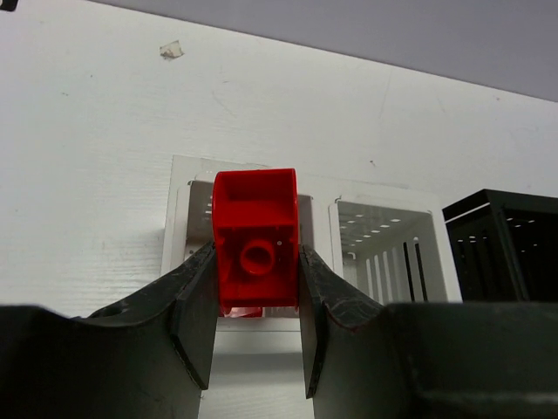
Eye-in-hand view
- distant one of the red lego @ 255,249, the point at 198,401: the red lego @ 255,249
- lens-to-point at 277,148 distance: 38 centimeters
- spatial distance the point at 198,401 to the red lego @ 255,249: 6 centimeters
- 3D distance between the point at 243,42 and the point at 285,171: 35 centimeters
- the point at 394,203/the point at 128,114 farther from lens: the point at 128,114
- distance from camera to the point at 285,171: 13 centimeters
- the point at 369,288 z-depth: 30 centimeters
